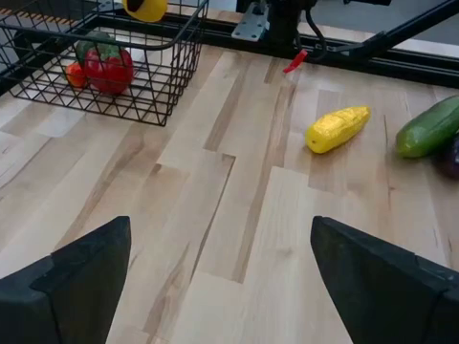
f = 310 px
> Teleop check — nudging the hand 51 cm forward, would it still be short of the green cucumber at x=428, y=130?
no
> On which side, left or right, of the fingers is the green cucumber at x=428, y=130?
right
